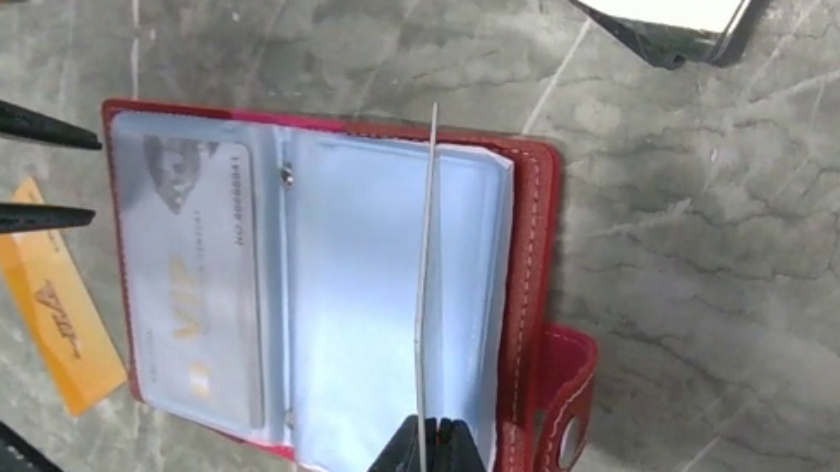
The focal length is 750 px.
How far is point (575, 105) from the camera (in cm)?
15.7
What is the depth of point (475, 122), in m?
0.170
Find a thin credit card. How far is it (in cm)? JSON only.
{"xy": [186, 181], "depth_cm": 21.2}
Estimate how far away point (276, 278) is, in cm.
20.7
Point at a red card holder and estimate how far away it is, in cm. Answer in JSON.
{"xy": [544, 352], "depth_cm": 17.1}
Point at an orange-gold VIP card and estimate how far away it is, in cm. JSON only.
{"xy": [35, 258], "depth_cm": 29.1}
